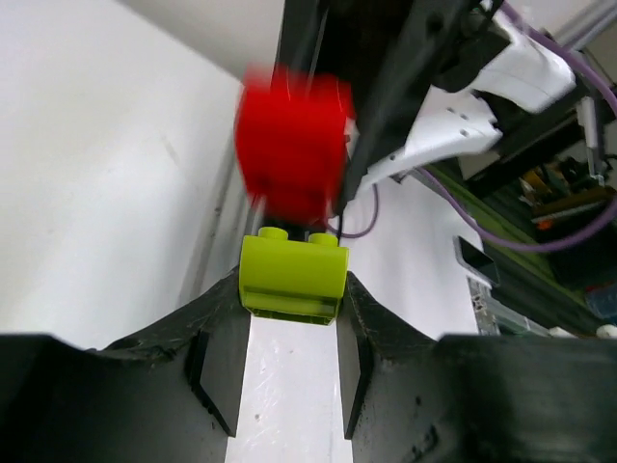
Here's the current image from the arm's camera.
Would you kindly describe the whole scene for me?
In the foreground, two dark gripper fingers hold a yellow-green brick, with a red brick and more dark robotic parts just beyond it. Behind them are a white surface, a white mechanical part and a purple cable. The right side of the background is cluttered and out of focus, with a dark phone-like object lying on the white surface.
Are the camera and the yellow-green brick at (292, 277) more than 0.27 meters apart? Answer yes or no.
no
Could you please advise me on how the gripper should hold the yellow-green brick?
Grip it firmly by its opposite sides, keeping the studs on top clear.
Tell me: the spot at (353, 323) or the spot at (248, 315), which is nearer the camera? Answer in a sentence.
The nearer to the camera, of the spot at (353, 323) and the spot at (248, 315), is the spot at (353, 323).
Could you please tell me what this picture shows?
A dark gripper is holding a small yellow-green toy brick near a blurred red brick held by another dark gripper, above a white surface.
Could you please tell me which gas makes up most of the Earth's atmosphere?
Nitrogen.
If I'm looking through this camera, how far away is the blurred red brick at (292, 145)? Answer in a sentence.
In camera coordinates, the blurred red brick at (292, 145) has a depth of 0.111 meters.
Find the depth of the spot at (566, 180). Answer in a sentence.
In camera coordinates, the spot at (566, 180) has a depth of 4.492 meters.
